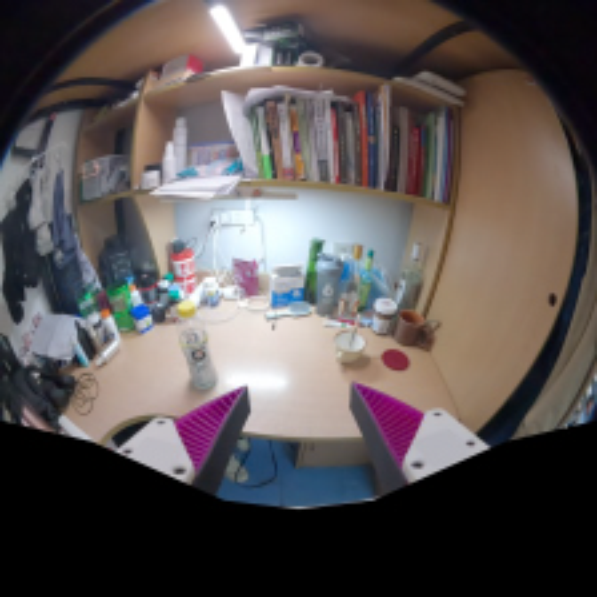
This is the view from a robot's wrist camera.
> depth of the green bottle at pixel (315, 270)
roughly 81.1 cm
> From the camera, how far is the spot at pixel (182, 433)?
roughly 8.1 cm
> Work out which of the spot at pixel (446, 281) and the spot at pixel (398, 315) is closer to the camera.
the spot at pixel (446, 281)
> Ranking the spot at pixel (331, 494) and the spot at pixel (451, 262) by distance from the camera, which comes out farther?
the spot at pixel (331, 494)
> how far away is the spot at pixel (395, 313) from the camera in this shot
roughly 76.0 cm
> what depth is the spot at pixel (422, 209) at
roughly 75.7 cm
